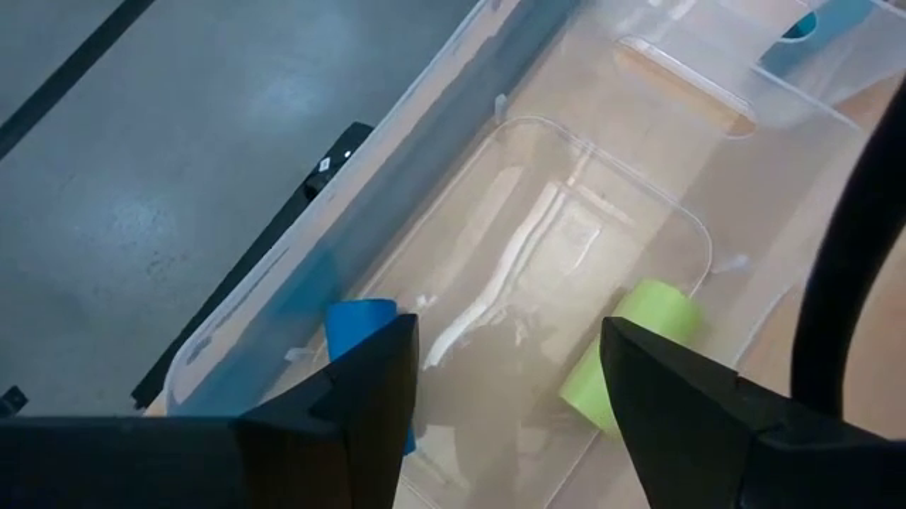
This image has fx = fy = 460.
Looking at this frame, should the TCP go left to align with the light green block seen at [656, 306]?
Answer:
no
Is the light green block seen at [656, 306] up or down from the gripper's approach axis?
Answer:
down
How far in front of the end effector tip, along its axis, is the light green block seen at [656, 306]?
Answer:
6.2 centimetres
